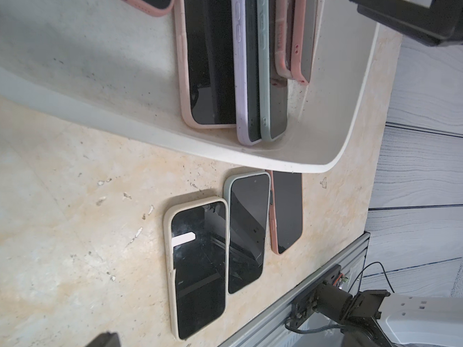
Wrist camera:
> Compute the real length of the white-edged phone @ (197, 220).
14.7 cm
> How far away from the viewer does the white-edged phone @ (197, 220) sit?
24.2 cm
